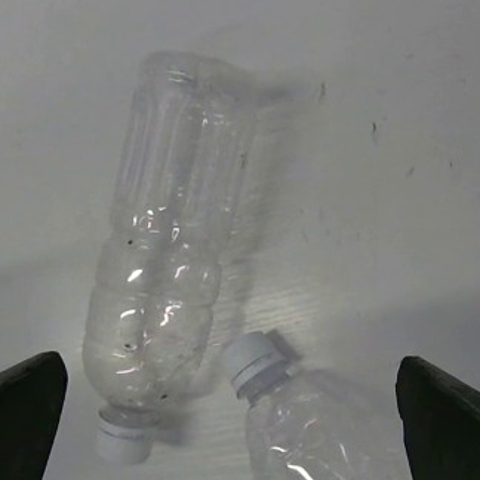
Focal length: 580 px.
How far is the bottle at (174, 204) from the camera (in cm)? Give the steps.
Physical span ≈ 22.1 cm
Opposite edges: (120, 461), (205, 58)
Span in the image = sqrt((205 - 120)^2 + (461 - 58)^2) = 412 px
Distance = focal length * physical span / span in the image = 580 * 22.1 / 412 = 31.1 cm
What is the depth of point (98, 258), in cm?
34.7
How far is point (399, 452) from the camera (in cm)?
30.1
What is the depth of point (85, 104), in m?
0.351
